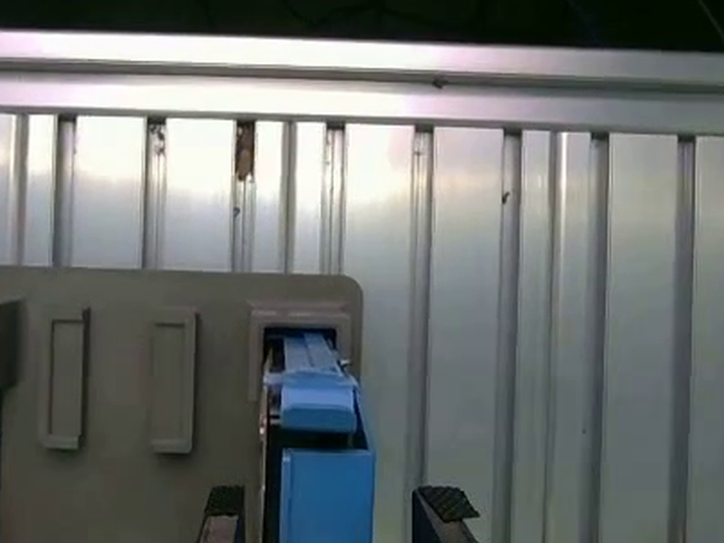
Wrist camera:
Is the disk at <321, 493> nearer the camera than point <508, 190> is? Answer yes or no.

Yes

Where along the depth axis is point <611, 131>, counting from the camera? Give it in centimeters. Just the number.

33.2

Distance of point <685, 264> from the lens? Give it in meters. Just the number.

0.339

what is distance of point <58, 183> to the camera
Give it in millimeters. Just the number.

305

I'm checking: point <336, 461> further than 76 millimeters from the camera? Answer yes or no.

Yes

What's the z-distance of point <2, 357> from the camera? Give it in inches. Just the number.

10.9

